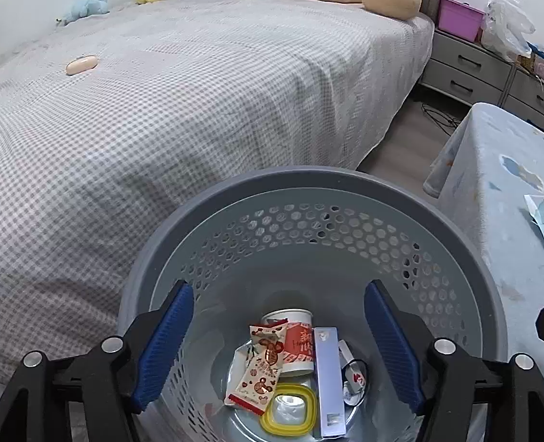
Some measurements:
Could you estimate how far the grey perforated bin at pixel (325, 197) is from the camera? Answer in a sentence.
The camera is 271 millimeters from the grey perforated bin at pixel (325, 197).
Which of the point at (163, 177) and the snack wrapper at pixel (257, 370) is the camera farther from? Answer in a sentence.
The snack wrapper at pixel (257, 370) is more distant.
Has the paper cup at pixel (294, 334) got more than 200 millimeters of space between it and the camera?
yes
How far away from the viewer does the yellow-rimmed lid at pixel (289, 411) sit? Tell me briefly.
Depth: 325 millimeters.
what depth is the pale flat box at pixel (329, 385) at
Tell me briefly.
Around 321 millimeters.
